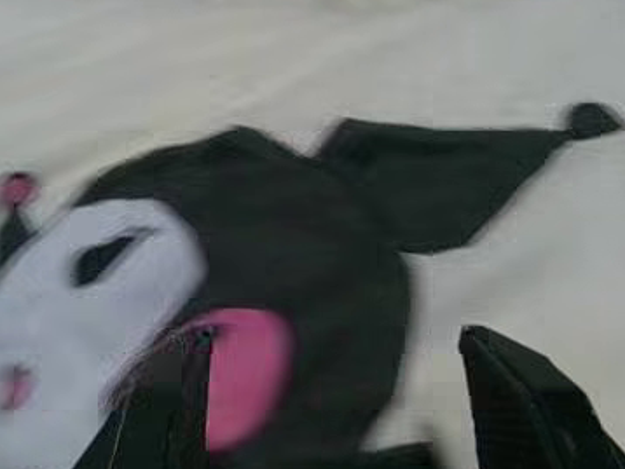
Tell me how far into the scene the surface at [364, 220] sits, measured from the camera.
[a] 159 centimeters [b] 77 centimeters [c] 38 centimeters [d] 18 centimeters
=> [d]
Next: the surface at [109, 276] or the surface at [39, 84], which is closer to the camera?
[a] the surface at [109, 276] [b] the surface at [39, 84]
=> [a]
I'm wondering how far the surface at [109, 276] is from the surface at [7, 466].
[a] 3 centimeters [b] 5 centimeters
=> [b]
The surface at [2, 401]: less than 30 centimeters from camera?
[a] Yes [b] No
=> [a]
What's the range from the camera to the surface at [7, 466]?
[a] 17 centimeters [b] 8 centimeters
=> [a]
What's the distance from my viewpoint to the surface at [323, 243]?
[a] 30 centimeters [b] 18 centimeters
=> [b]
